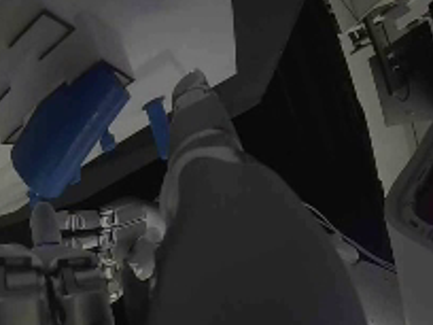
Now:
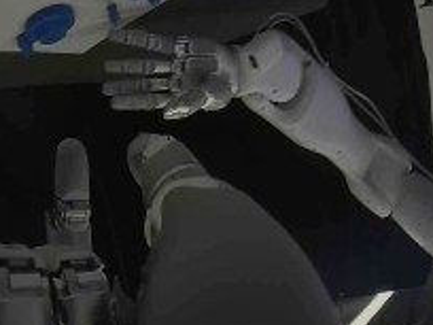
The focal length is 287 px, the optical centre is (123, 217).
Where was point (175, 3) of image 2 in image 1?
[99, 159]
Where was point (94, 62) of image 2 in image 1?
[29, 211]
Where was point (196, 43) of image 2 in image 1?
[121, 211]
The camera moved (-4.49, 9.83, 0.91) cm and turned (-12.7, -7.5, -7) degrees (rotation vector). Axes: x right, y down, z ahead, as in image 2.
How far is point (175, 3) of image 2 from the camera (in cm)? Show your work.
In image 1: (99, 159)
Lens distortion: too large to triangulate
Depth ≈ 37.8 cm
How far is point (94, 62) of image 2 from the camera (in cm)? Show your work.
In image 1: (29, 211)
Lens distortion: too large to triangulate
Depth ≈ 54.4 cm
